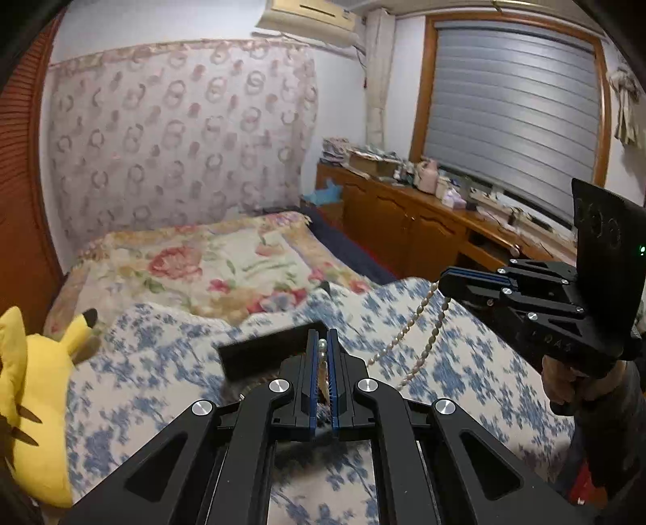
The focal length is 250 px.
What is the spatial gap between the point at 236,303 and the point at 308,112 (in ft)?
6.066

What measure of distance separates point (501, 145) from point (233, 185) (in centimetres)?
208.3

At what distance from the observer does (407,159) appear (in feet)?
6.076

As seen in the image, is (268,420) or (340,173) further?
(340,173)

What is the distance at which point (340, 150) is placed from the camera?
6.569 feet

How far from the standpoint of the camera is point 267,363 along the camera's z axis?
11.01 inches

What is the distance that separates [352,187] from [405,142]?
637 millimetres

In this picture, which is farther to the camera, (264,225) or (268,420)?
(264,225)

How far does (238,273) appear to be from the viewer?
0.947 m

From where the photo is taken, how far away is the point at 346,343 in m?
0.344

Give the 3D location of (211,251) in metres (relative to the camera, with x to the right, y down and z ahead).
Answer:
(-0.508, -0.108, 1.056)

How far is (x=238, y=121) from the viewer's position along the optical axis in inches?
63.38

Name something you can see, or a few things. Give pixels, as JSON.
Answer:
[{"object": "pearl necklace", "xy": [408, 327]}]

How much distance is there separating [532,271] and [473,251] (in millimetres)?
1228

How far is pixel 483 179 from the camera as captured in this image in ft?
4.636

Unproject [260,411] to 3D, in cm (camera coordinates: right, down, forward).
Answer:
(-1.9, 4.2, 6.7)

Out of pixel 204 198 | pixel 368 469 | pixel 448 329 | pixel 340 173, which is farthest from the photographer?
pixel 340 173

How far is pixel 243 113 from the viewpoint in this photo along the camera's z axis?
1.588m
